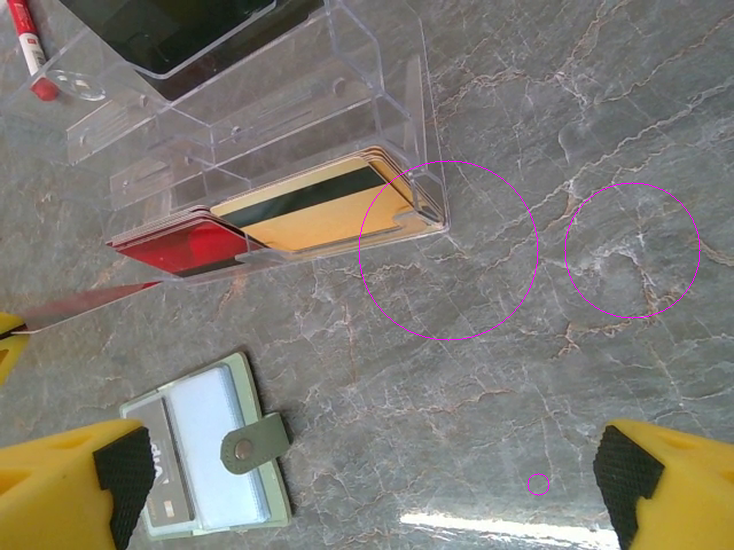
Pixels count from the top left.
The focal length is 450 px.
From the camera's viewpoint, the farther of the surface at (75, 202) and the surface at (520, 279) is the surface at (75, 202).
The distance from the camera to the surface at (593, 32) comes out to 0.171 m.
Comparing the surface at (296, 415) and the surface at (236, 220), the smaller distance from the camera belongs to the surface at (236, 220).
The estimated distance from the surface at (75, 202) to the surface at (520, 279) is 0.391 m.
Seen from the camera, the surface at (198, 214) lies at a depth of 0.215 m.
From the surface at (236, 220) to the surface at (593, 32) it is 0.169 m.
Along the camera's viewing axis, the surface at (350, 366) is 0.236 m out.
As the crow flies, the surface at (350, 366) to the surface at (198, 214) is 0.107 m.
